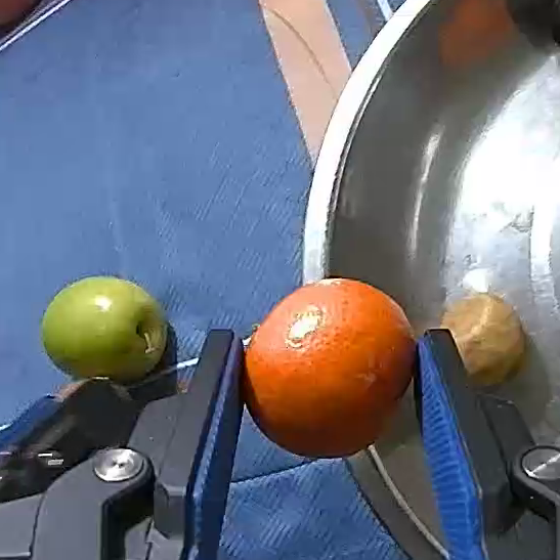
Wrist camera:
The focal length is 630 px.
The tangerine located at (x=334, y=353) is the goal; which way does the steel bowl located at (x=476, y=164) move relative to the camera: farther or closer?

Closer.

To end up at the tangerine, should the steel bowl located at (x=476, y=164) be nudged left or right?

Left.

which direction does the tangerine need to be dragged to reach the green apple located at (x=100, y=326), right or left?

Left.

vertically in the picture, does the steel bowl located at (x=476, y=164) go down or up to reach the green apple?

Down.

